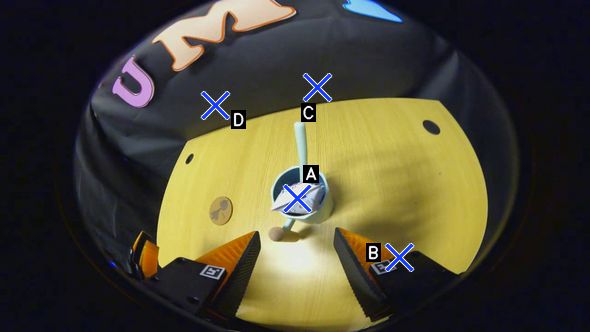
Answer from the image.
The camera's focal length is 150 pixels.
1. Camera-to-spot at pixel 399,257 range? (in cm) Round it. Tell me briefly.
Around 6 cm.
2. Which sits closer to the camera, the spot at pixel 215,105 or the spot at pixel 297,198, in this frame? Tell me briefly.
The spot at pixel 297,198.
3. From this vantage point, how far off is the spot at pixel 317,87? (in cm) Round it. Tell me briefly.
About 34 cm.
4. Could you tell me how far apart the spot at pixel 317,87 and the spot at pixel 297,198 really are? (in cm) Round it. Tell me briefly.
Just about 35 cm.
